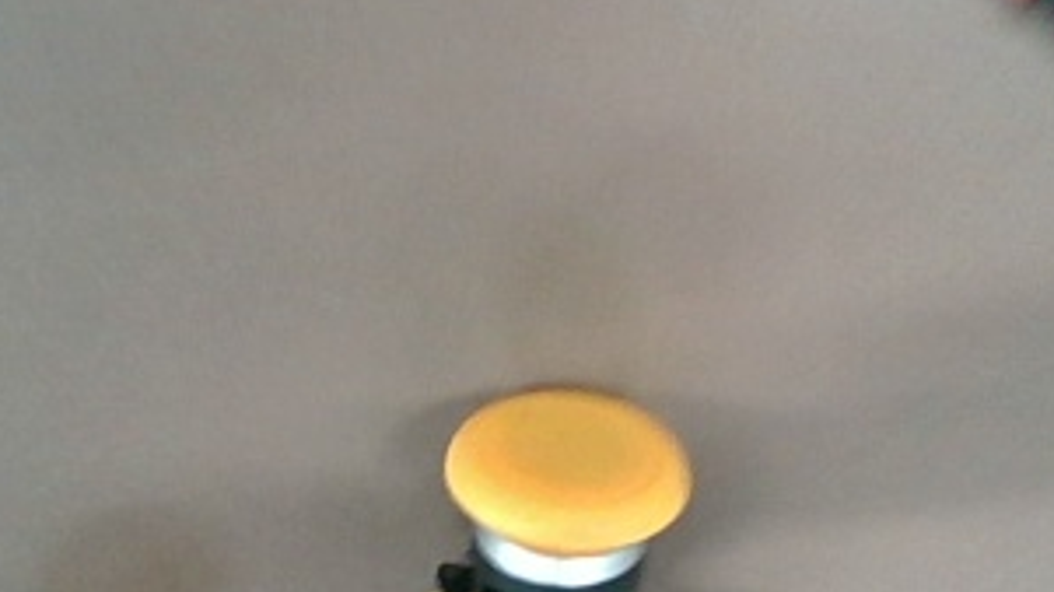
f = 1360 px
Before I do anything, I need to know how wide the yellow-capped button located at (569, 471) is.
About 3.9 cm
